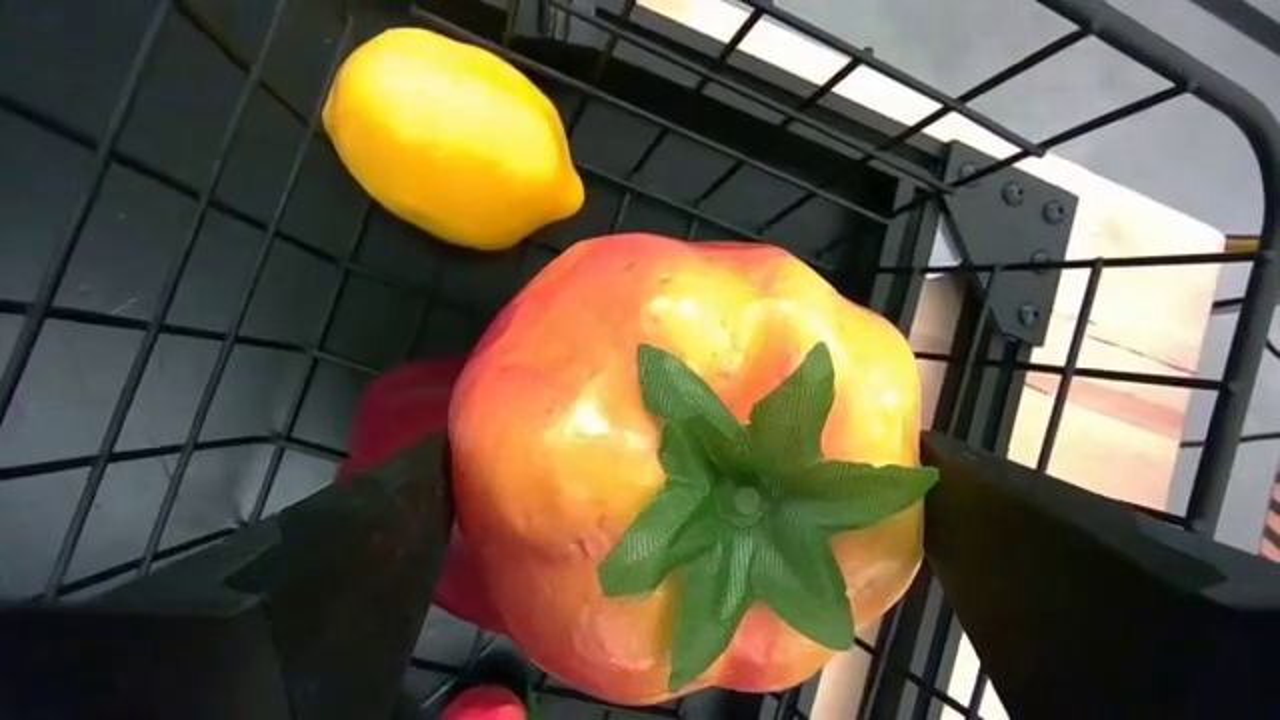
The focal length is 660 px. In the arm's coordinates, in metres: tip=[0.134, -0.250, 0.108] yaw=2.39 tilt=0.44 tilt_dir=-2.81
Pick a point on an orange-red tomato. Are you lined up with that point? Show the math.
Orange-red tomato: at (681, 471)
Spot straight below the gripper: (701, 469)
Gap right in the image ≈ -0.010 m
Gap up in the image ≈ 0.003 m
Image right, in the arm's axes = (cos(yaw), sin(yaw)) = (cos(2.39), sin(2.39)) = (-0.731, 0.683)
Image up, in the arm's axes = (-sin(yaw), cos(yaw)) = (-0.683, -0.731)
Move = gap right * image right + gap up * image up = -0.010 * (-0.731, 0.683) + 0.003 * (-0.683, -0.731) = (0.005, -0.009) m
Goal = tip + move = (0.134, -0.250) + (0.005, -0.009) = (0.139, -0.259) m
Length of the move = sqrt(0.005^2 + (-0.009)^2) = 0.010 m
Lined up (within 0.02 m)? 0.010 < 0.02, so yes
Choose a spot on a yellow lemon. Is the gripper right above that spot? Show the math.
Yellow lemon: at (451, 137)
Spot straight below the gripper: (701, 469)
Gap right in the image ≈ -0.046 m
Gap up in the image ≈ 0.077 m
Image right, in the arm's axes = (cos(yaw), sin(yaw)) = (cos(2.39), sin(2.39)) = (-0.731, 0.683)
Image up, in the arm's axes = (-sin(yaw), cos(yaw)) = (-0.683, -0.731)
Move = gap right * image right + gap up * image up = -0.046 * (-0.731, 0.683) + 0.077 * (-0.683, -0.731) = (-0.019, -0.088) m
Goal = tip + move = (0.134, -0.250) + (-0.019, -0.088) = (0.115, -0.338) m
Length of the move = sqrt((-0.019)^2 + (-0.088)^2) = 0.090 m
Lined up (within 0.02 m)? 0.090 >= 0.02, so no
